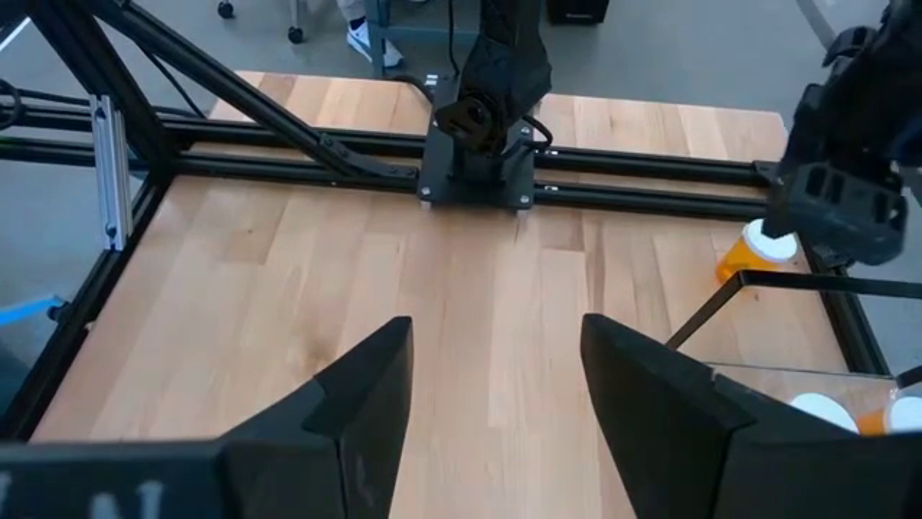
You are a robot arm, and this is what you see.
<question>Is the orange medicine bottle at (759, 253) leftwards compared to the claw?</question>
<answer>no</answer>
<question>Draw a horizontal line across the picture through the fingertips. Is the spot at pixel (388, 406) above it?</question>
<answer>no</answer>
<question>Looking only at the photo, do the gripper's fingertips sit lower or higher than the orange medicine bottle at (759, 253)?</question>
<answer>lower</answer>
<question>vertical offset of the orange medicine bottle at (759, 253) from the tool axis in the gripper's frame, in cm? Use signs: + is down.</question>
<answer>9.1</answer>
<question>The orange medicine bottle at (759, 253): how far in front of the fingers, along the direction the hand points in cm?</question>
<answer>29.9</answer>
